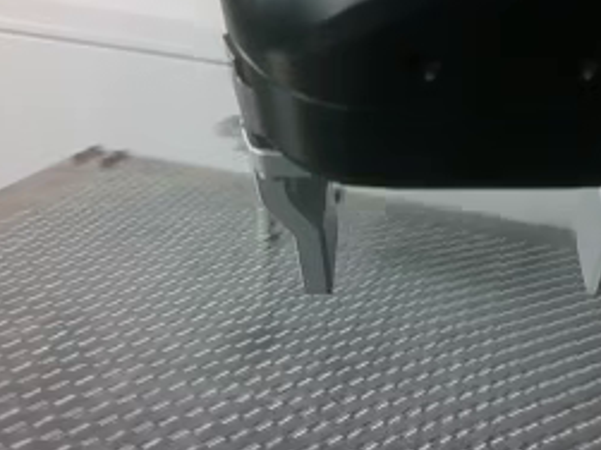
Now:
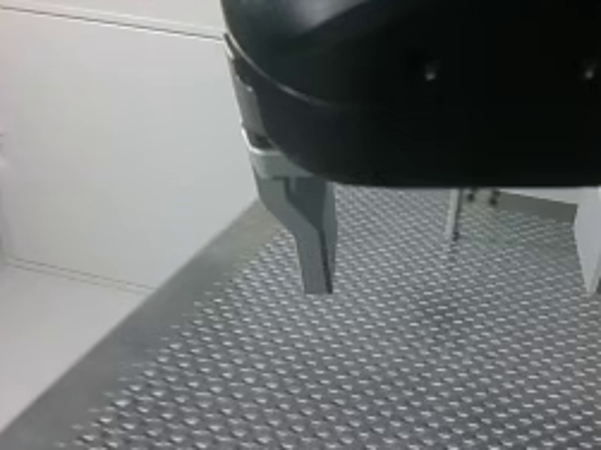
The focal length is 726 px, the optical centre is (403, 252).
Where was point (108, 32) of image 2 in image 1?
out of view
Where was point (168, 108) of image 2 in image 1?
out of view
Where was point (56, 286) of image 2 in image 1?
out of view
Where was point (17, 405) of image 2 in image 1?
out of view
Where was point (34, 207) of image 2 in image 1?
out of view
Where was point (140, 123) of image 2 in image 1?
out of view
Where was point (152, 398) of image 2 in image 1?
out of view
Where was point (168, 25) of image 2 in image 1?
out of view
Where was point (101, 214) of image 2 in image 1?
out of view
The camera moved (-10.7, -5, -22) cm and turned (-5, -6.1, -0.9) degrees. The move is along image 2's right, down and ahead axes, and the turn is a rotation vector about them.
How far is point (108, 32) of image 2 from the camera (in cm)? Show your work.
Same point in image 1: out of view, so can't triangulate
Depth by eye ≈ 155.6 cm
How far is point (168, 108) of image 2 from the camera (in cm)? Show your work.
Same point in image 1: out of view, so can't triangulate
Depth by eye ≈ 161.3 cm
